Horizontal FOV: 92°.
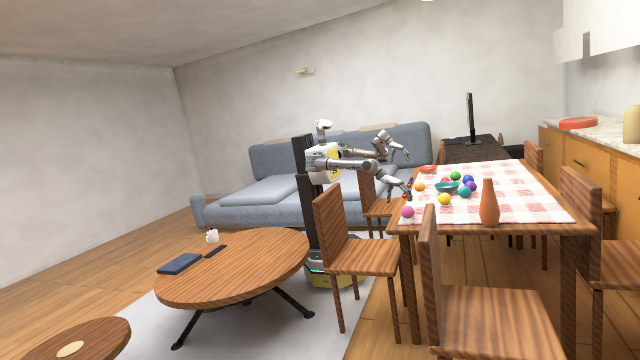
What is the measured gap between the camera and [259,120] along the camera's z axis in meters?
5.66

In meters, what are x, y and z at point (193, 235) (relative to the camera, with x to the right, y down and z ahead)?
(-1.774, 0.778, 4.352)

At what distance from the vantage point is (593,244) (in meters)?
1.28

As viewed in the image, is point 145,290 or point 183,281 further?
point 145,290

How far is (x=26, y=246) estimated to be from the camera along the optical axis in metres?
3.88

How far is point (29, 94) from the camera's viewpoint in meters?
4.02

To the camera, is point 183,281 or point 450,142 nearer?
point 183,281

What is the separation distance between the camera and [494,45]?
13.236ft

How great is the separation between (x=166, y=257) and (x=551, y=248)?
3910 mm

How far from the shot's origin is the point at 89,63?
4.71 m

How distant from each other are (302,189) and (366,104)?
287.3cm

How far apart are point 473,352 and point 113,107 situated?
18.969 feet

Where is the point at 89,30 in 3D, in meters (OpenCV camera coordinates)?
(-2.616, -1.697, 3.522)

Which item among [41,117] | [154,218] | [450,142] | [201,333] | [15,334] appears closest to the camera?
[201,333]

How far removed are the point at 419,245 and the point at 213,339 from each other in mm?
1699

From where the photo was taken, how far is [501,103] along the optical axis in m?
4.17

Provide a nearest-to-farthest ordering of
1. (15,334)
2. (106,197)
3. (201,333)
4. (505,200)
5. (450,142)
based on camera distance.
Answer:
(505,200) → (201,333) → (15,334) → (450,142) → (106,197)

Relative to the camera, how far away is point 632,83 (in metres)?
2.48

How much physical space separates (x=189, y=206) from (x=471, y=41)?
5.57m

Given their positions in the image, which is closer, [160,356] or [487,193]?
[487,193]

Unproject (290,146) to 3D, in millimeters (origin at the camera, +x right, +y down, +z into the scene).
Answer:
(-481, -547, 5062)

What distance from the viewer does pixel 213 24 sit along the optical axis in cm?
404.0

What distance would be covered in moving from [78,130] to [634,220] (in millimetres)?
6058
